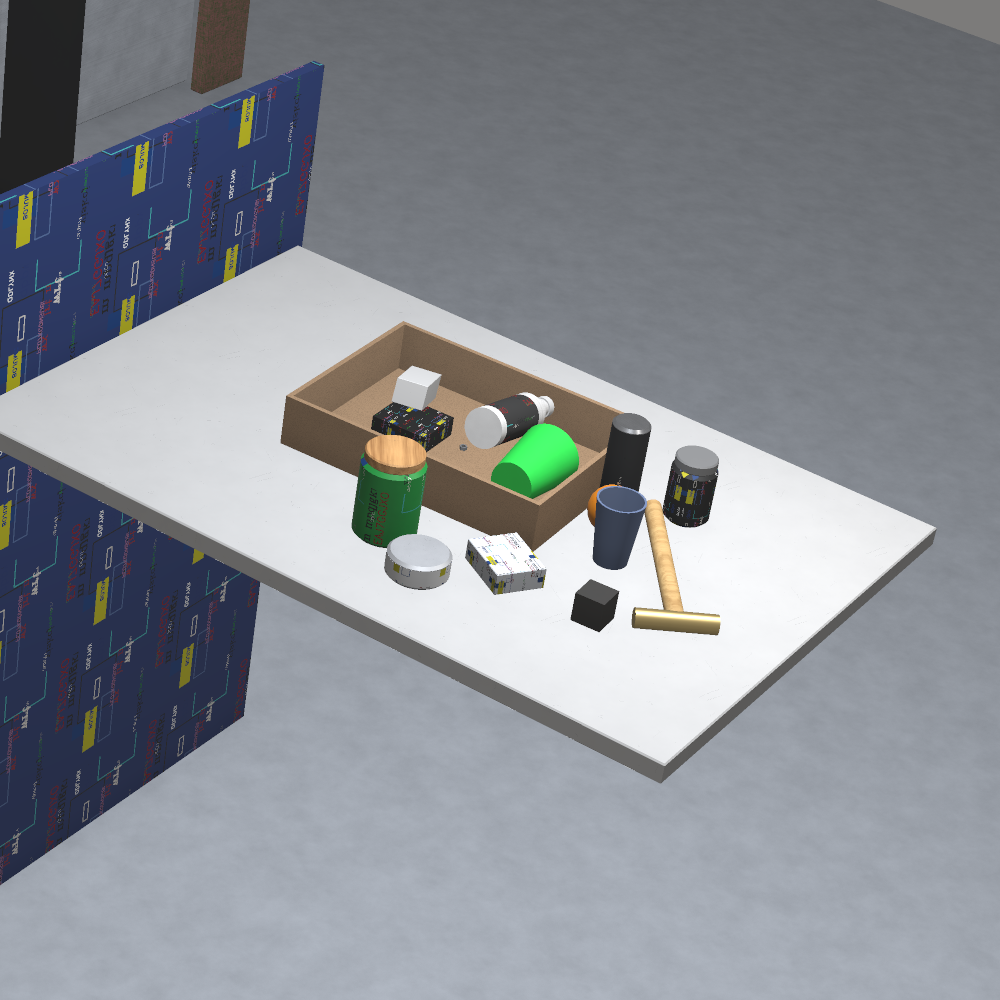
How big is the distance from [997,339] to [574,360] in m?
1.049

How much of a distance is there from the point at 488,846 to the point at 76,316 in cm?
122.5

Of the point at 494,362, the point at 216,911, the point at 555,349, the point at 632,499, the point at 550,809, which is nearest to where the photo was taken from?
the point at 632,499

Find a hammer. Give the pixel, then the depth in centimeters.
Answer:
[669,587], 374.2 centimeters

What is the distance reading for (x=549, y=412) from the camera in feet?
13.201

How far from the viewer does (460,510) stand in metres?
3.842

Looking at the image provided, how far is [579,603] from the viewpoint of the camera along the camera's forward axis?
3.671 m

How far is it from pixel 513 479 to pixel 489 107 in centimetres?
357.1

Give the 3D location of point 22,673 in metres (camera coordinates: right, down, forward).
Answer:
(-0.707, 0.257, 4.289)

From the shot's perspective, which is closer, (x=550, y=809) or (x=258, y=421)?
(x=258, y=421)

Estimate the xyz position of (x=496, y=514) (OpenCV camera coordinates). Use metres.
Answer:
(-0.005, 0.019, 3.813)

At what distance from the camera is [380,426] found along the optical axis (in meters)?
3.995

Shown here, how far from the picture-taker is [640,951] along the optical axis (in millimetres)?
4570

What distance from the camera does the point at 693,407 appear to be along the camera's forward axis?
6.115 meters

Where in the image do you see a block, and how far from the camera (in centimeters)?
[416, 388], 399.3 centimeters

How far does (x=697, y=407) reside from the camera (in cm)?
611.7

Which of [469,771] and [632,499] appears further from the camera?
[469,771]

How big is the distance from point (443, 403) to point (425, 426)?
0.424ft

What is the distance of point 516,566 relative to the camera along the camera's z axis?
146.46 inches
